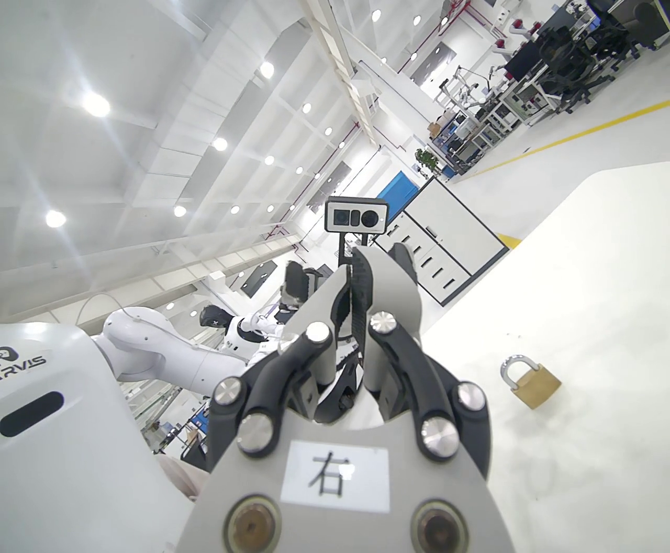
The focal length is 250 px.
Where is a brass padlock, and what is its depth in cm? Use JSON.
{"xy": [529, 380], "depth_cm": 25.8}
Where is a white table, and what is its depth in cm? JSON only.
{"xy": [602, 261], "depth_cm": 31.6}
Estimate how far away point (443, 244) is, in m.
2.144
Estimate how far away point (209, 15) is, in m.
2.591
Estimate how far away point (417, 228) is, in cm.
216.9
